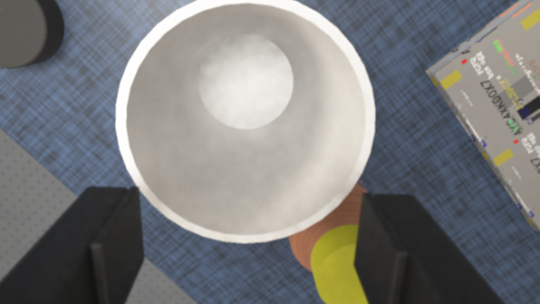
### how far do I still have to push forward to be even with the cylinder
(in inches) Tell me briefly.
4.1 in in the pointing direction.

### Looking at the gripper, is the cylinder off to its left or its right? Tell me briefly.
Left, no doubt.

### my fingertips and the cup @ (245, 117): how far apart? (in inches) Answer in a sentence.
That's about 4.8 in.

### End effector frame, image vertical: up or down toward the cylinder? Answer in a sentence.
Move up in the image.

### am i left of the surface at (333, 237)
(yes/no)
yes

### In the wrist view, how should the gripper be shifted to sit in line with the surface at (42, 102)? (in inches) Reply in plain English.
4.7 in left and 0.2 in up to line up with the surface at (42, 102).

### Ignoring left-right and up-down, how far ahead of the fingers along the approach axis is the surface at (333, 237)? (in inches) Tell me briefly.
The surface at (333, 237): 1.3 in.

